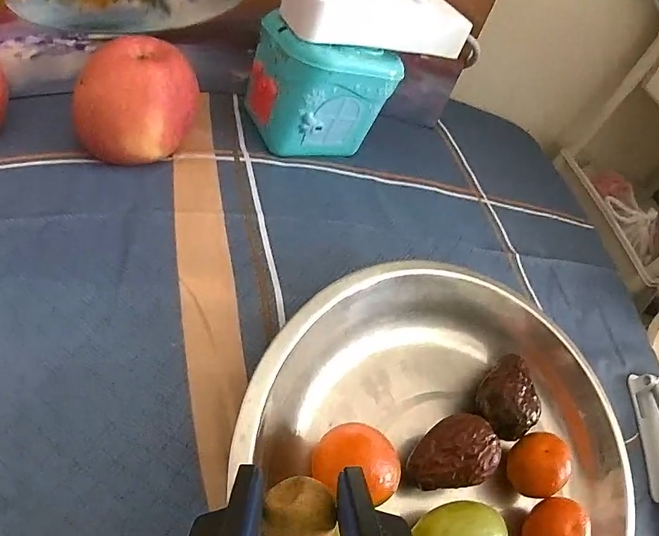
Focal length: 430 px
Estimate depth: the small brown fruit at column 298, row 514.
approximately 4.2 inches
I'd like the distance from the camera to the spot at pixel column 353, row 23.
approximately 8.8 inches
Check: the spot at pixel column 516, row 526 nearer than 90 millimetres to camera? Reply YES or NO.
NO
